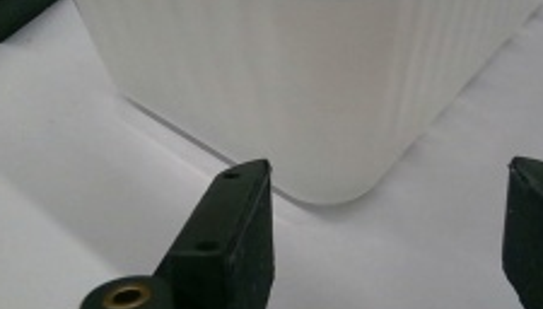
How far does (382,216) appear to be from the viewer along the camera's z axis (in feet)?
0.617

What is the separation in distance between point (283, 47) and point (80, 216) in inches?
4.09

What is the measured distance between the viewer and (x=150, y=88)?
0.687 ft

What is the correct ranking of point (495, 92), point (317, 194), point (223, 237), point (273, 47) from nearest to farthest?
1. point (223, 237)
2. point (273, 47)
3. point (317, 194)
4. point (495, 92)

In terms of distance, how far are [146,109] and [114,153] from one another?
2.7 centimetres

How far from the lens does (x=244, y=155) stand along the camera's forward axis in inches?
7.59

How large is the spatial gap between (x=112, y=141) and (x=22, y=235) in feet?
0.162

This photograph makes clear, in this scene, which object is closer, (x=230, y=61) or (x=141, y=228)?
(x=230, y=61)

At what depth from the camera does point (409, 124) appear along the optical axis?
187mm

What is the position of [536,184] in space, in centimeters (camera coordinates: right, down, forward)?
(4.5, 0.5, 8.4)

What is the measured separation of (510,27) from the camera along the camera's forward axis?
0.806ft

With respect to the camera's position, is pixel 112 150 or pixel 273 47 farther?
pixel 112 150

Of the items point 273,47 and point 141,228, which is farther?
point 141,228

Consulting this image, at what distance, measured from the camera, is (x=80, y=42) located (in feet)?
0.896

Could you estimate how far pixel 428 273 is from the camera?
170 mm

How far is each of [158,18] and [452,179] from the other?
0.121m

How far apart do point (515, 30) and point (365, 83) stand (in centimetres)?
16.1

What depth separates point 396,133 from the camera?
0.180m

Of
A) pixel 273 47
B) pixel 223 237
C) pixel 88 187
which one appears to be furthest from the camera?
pixel 88 187

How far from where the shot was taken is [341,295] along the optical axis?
0.167m

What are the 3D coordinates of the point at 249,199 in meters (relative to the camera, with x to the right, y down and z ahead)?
(-0.003, 0.007, 0.087)

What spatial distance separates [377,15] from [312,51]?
0.019m

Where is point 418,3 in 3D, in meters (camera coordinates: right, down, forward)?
(0.039, -0.040, 0.137)
